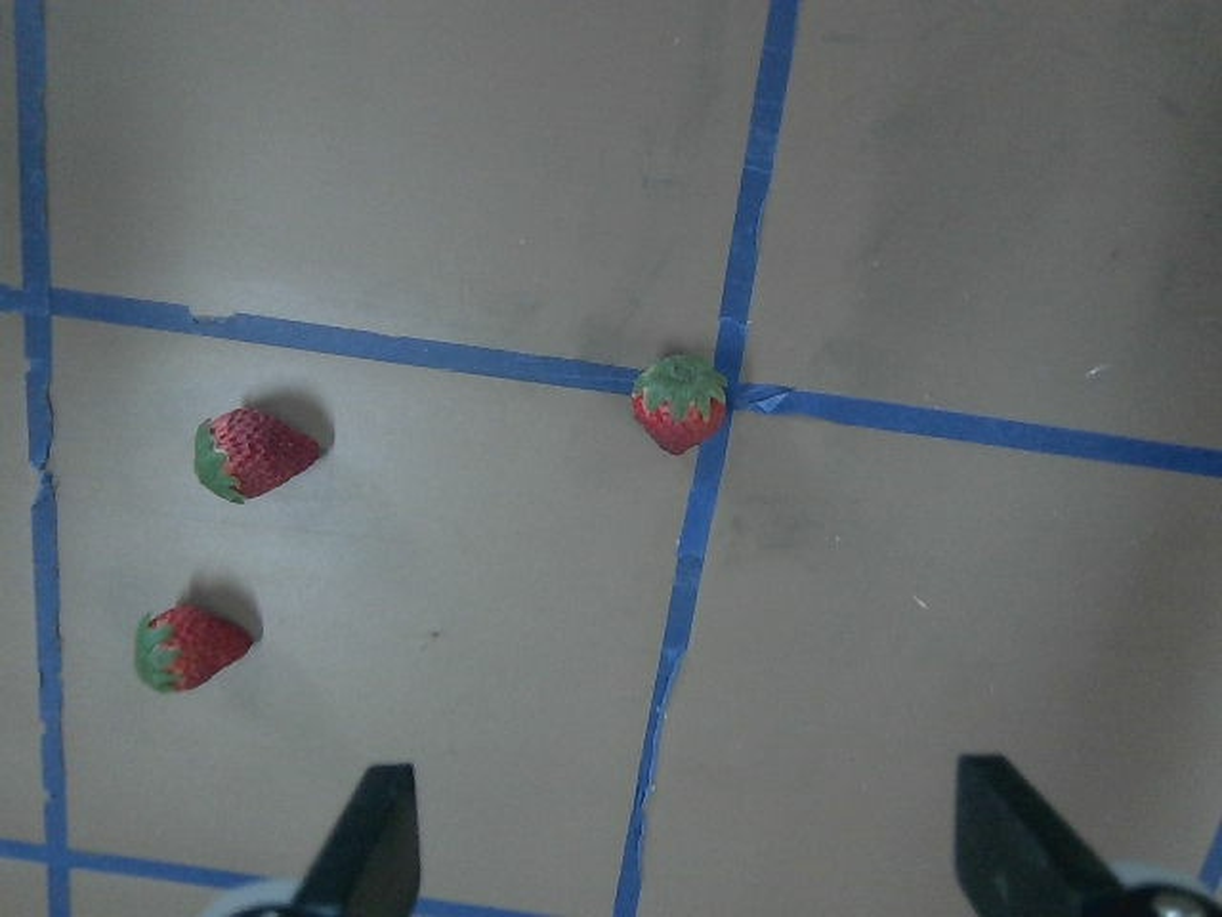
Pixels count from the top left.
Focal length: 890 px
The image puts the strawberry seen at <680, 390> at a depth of 286 millimetres.
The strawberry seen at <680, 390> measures 30 millimetres across.
